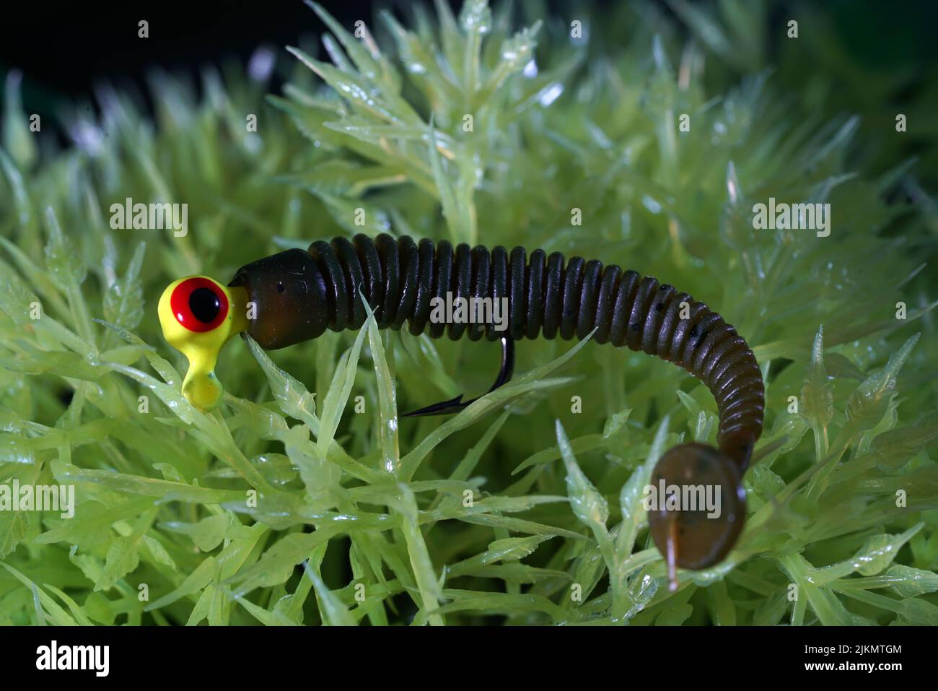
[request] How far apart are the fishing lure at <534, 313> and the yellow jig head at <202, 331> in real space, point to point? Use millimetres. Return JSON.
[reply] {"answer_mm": 29}
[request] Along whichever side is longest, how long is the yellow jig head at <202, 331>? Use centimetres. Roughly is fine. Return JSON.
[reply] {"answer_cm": 1}
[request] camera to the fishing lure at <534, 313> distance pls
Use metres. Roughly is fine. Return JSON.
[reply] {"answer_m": 0.12}
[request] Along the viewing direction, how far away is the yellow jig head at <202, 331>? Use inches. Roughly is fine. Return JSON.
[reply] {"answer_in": 4}
